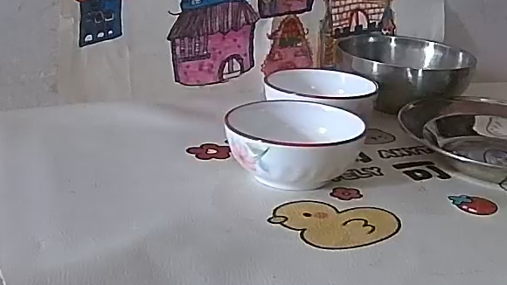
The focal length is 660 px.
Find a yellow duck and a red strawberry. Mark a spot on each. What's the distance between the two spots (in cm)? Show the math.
Yellow duck: pixel (337, 224), depth ≈ 37.0 cm
Red strawberry: pixel (473, 204), depth ≈ 40.6 cm
Gap across the image ≈ 8.9 cm
Depth gap = 40.6 − 37.0 = 3.6 cm
Distance = √(gap across the image² + depth gap²) = √(8.9² + 3.6²) = 9.6 cm
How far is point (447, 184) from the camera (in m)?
0.431
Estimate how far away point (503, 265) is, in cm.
33.7
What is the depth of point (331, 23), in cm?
60.3
